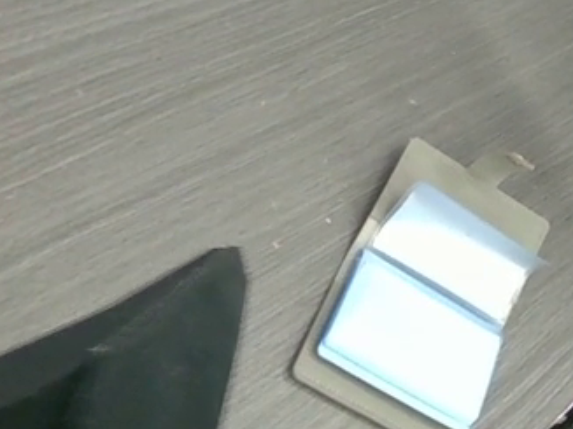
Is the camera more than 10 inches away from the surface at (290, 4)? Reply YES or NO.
YES
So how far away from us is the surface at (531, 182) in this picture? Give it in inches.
19.3 inches
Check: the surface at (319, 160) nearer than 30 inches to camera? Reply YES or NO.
YES
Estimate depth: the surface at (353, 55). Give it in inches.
18.8 inches
